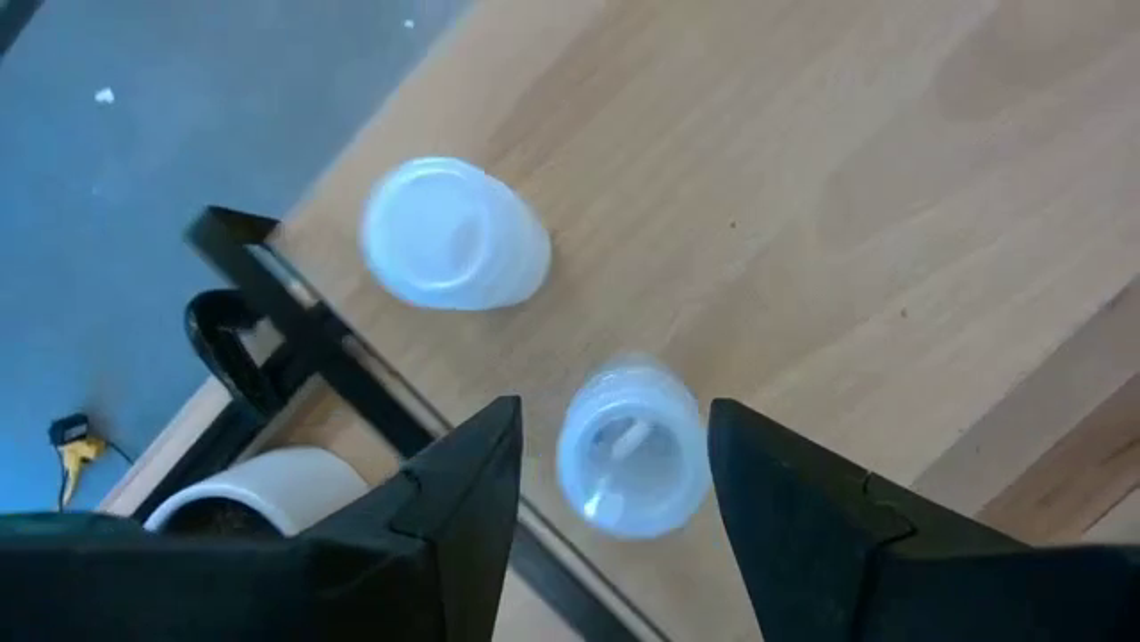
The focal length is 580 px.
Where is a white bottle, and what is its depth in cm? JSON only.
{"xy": [453, 234], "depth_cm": 11.7}
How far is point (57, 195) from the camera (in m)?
1.297
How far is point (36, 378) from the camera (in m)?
1.331
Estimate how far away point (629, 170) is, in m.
0.171
